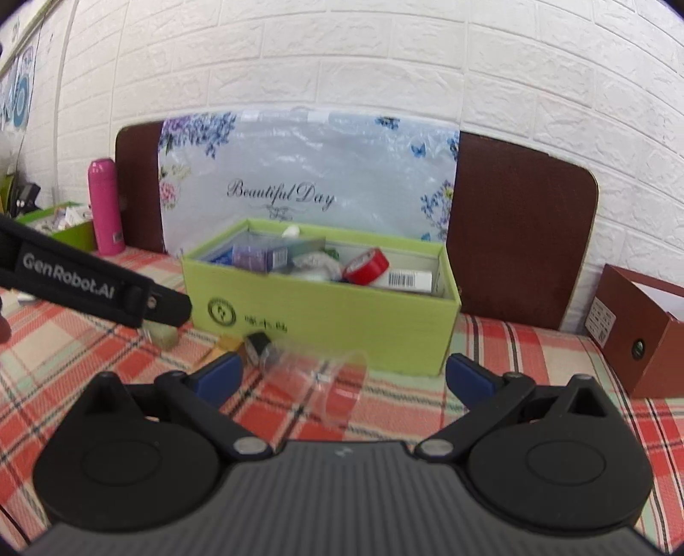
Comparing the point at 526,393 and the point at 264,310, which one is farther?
the point at 264,310

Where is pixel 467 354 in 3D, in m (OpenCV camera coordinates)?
(0.140, 0.086, 0.333)

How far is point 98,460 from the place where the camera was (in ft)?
0.13

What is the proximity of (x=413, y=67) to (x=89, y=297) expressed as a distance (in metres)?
0.43

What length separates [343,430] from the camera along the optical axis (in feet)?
0.78

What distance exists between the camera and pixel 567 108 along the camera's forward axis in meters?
0.31

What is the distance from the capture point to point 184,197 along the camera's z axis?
479 millimetres

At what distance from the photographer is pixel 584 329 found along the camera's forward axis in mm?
389

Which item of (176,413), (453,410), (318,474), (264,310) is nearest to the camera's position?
(318,474)

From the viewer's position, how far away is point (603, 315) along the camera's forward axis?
338mm

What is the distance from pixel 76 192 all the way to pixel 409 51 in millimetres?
845

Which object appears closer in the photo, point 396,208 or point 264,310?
point 264,310

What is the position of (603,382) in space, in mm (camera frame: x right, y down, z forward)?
(315, 126, 272)

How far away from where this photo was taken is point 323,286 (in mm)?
276

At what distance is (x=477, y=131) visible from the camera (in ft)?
1.19

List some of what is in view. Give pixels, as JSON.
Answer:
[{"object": "clear plastic cup", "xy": [316, 377]}]

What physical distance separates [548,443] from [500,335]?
1.169ft

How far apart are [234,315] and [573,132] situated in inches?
19.34
